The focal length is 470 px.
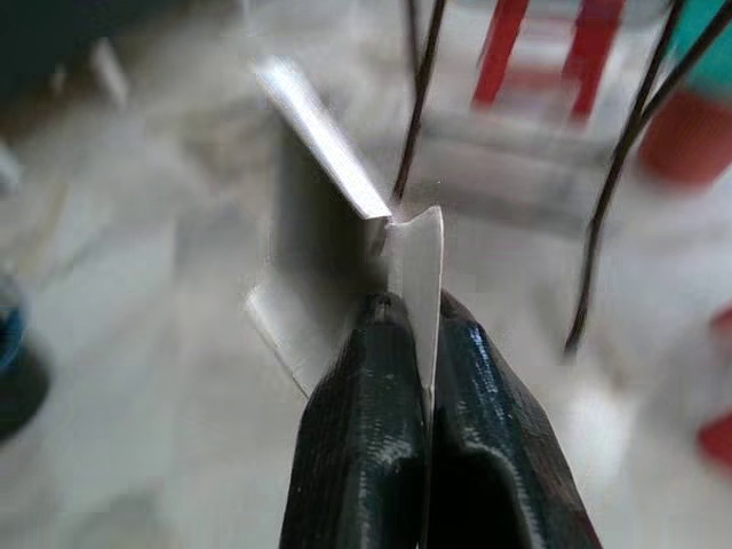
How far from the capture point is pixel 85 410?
2.674 feet

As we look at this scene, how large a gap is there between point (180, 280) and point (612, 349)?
0.869 meters

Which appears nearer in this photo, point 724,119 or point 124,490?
point 124,490

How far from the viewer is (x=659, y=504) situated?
755mm

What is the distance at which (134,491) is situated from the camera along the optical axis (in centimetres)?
76.2

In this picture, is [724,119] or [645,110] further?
[724,119]

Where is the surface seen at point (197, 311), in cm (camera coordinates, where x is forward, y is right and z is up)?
(91.5, -34.1, -7.5)

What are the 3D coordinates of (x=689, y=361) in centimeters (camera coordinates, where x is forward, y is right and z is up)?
(84.7, 59.8, -16.4)

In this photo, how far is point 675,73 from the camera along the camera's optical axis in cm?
62.1

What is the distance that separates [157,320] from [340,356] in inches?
36.63

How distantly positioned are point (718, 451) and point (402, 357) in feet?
3.183

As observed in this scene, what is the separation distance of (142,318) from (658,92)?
3.183 feet

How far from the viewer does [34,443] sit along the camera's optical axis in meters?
0.798

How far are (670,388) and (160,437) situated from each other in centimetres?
91.0

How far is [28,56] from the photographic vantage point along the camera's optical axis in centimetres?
94.1

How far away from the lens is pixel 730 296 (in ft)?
3.023

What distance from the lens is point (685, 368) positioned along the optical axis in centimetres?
84.1

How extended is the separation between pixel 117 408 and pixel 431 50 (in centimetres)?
82.2

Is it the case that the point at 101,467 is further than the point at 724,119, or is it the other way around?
the point at 724,119

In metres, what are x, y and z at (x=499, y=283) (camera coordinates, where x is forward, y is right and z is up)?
(0.942, 0.268, -0.019)

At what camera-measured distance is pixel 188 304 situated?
3.034ft
